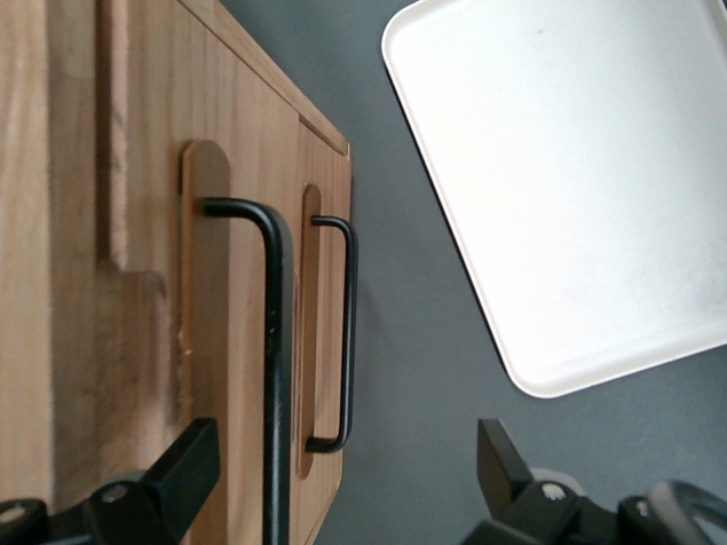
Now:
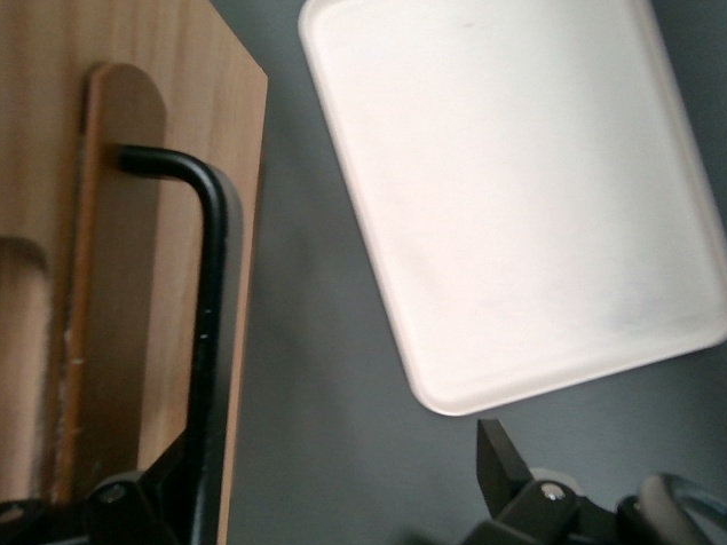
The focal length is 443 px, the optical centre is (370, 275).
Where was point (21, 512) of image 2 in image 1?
on the gripper
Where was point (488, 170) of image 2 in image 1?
[567, 167]
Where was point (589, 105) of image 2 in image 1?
[664, 98]
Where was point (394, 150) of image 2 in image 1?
[476, 155]
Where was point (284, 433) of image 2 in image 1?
[388, 419]
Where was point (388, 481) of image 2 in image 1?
hidden
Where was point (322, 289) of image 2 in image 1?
[416, 287]
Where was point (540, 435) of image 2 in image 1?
[632, 412]
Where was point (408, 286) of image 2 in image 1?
[496, 280]
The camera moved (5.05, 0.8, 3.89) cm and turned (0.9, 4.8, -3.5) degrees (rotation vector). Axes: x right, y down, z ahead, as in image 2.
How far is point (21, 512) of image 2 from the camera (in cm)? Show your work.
Same point in image 1: it moves with the camera, so can't triangulate
Depth by eye ≈ 9.1 cm
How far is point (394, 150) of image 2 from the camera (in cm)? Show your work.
Same point in image 1: (476, 155)
Lens distortion: small
With the camera's turn undone = (476, 155) rotated by (-0.9, -4.8, 3.5) degrees = (444, 170)
Disparity in x = 444 - 394 = 50 px
Pixels from centre = 444 - 370 = 74 px
Depth = (focal length · move right - pixels from centre · move ahead) / disparity = (443 · 5.05 - 74 · 3.89) / 50 = (2237.15 - 287.86) / 50 = 1949.29 / 50 = 39.0 cm
